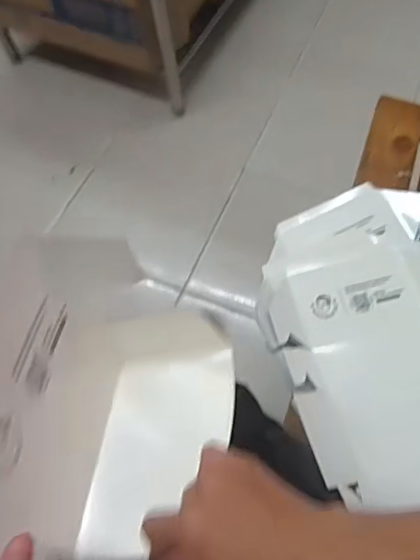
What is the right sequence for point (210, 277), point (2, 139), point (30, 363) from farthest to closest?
1. point (2, 139)
2. point (210, 277)
3. point (30, 363)

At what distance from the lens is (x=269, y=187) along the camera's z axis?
140.5cm

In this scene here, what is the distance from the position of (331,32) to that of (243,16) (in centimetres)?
33.2

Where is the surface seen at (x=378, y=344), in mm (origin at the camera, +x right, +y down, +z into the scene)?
(231, 85, 694)

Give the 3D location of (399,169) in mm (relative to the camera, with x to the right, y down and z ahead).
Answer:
(327, -191, 836)

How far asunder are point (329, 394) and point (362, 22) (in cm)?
159.5

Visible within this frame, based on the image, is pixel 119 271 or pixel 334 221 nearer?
pixel 119 271

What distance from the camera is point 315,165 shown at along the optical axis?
55.77 inches

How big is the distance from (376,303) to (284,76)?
121.8 centimetres

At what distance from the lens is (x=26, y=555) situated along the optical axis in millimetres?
307

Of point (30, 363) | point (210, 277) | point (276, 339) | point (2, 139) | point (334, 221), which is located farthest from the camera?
point (2, 139)

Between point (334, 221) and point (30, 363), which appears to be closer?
point (30, 363)

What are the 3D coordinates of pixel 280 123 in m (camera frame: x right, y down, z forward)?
(0.222, -0.489, 1.534)

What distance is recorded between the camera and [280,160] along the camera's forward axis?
4.764ft

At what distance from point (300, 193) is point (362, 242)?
64.4 centimetres

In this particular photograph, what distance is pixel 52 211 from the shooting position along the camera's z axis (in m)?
1.47

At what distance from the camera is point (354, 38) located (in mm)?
1750

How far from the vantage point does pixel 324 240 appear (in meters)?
0.76

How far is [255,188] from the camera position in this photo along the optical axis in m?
1.41

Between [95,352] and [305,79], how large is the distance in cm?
147.2

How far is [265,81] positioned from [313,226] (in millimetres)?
1086

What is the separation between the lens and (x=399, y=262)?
2.407 feet

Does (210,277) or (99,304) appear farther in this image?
(210,277)
